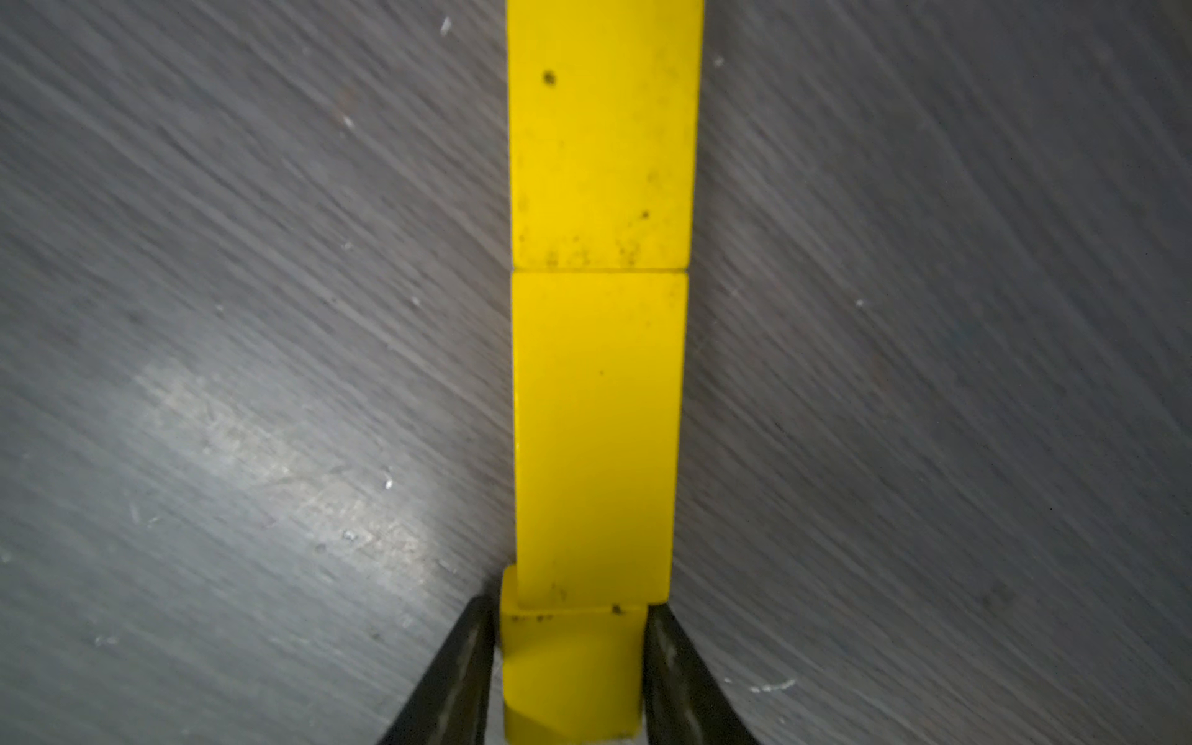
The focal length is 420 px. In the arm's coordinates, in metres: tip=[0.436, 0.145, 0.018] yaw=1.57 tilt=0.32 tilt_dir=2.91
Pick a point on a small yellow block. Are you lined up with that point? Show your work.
Small yellow block: pixel (570, 676)
Going straight down, the gripper lands at: (580, 613)
Error right in the image ≈ -0.003 m
Error up in the image ≈ -0.003 m
Image right, in the arm's axes = (cos(yaw), sin(yaw)) = (cos(1.57), sin(1.57)) = (0.001, 1.000)
Image up, in the arm's axes = (-sin(yaw), cos(yaw)) = (-1.000, 0.001)
Move = error right × image right + error up × image up = -0.003 × (0.001, 1.000) + (-0.003) × (-1.000, 0.001) = (0.003, -0.003) m
New position = tip + move = (0.436, 0.145) + (0.003, -0.003) = (0.439, 0.142) m
Distance to move = √(0.003² + (-0.003)²) = 0.004 m
Lined up (within 0.02 m)? 0.004 < 0.02, so yes
